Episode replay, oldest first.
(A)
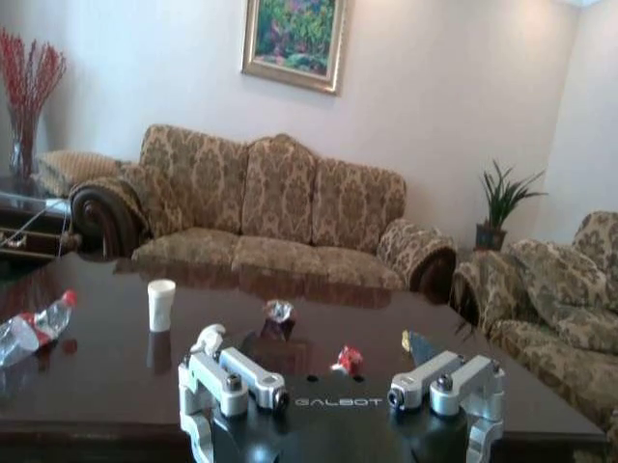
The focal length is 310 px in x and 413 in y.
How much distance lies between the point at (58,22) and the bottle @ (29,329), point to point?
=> 2.39m
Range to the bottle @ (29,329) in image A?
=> 0.70m
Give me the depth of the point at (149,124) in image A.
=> 2.47m
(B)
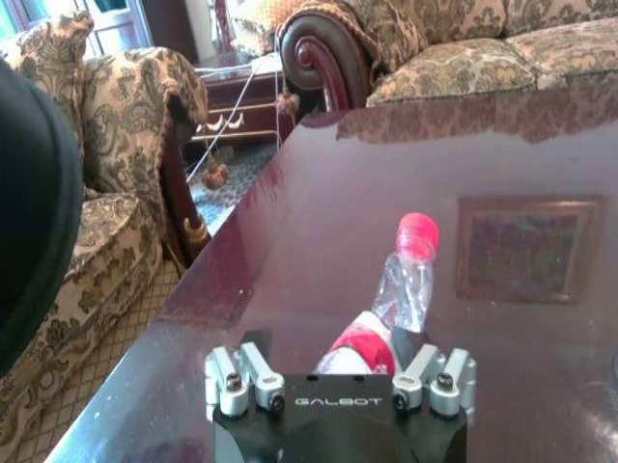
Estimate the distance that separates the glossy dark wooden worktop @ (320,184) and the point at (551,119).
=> 0.40m
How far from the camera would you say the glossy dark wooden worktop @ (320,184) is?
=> 0.50m
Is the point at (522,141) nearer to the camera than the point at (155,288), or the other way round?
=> the point at (522,141)
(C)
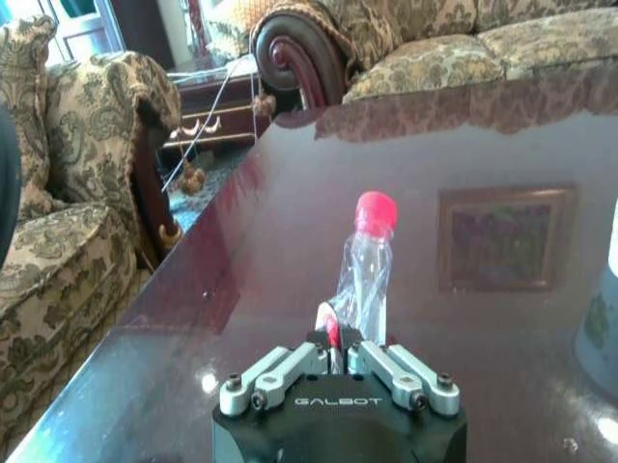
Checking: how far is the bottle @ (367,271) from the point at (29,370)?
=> 0.67m
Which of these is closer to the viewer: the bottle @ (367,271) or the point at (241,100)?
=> the bottle @ (367,271)
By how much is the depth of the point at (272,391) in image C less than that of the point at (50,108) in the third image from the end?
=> 2.21m
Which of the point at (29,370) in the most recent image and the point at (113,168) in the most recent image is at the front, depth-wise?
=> the point at (29,370) in the most recent image
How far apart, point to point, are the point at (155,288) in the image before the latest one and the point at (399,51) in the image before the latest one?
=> 1.03m
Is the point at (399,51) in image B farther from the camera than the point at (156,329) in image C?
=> yes
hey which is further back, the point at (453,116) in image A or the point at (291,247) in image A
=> the point at (453,116) in image A
